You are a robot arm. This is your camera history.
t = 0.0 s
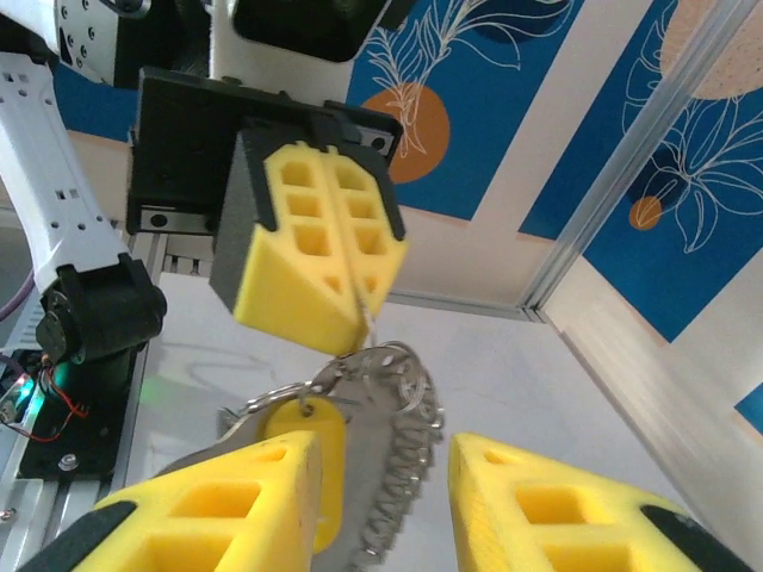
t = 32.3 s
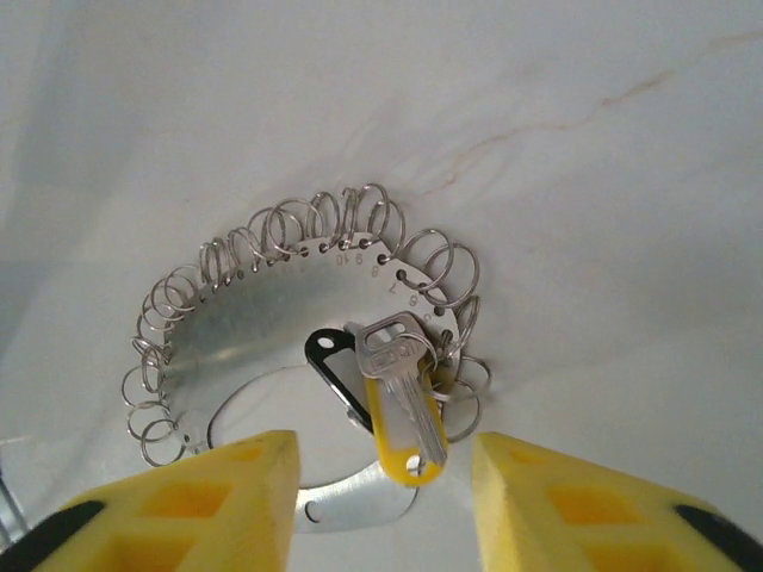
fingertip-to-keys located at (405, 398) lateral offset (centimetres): right 0.7
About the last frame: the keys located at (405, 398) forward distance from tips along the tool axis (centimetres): 4.9
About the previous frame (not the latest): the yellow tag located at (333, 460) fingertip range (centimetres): 4.3
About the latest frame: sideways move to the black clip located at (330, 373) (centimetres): left 1.9
